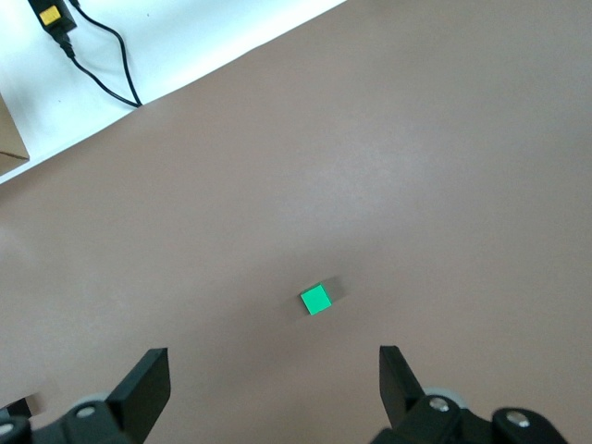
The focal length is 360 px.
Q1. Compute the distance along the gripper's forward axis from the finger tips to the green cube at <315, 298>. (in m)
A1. Around 0.370 m forward.

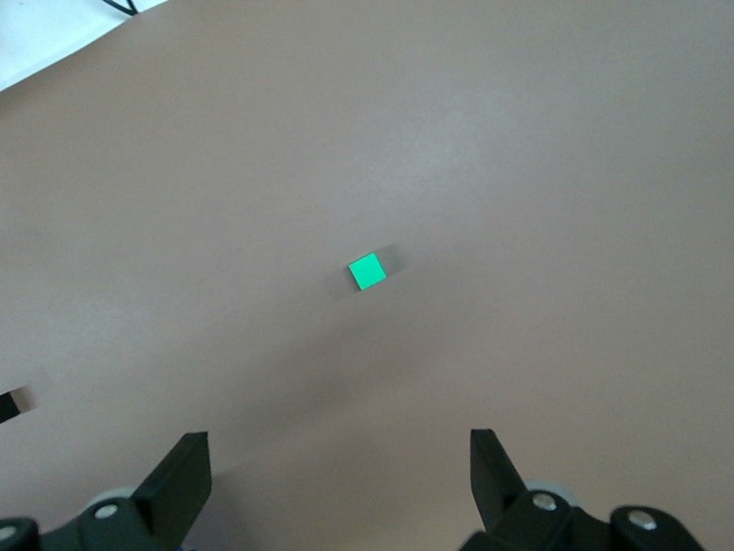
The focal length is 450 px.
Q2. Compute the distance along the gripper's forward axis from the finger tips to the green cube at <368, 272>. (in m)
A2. Around 0.391 m forward.

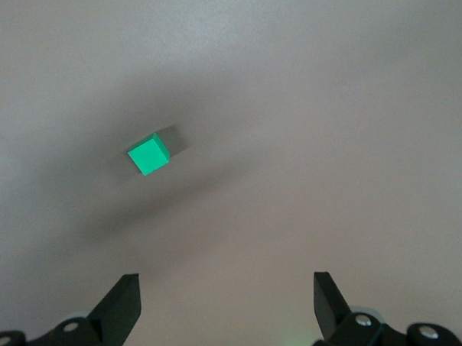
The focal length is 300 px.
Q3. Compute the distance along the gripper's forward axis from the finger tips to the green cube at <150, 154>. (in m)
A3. Around 0.199 m forward.

